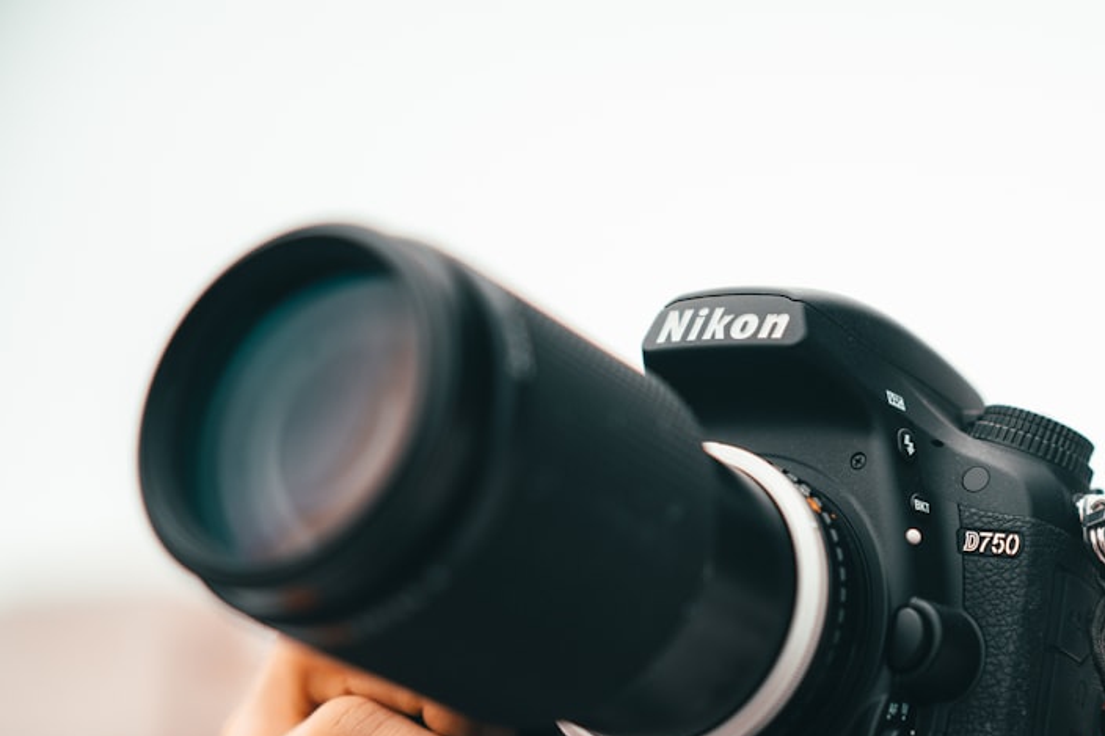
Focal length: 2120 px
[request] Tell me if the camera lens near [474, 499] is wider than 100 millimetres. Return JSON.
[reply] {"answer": false}
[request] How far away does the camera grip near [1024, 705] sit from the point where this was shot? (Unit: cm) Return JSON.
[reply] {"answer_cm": 44}
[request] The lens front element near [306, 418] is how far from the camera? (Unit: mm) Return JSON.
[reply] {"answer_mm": 356}
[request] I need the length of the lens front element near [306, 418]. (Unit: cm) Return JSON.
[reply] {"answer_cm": 5}
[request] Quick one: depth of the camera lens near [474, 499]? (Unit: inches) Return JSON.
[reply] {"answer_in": 13}
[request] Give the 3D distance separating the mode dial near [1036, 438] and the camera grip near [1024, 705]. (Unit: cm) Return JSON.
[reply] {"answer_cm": 6}
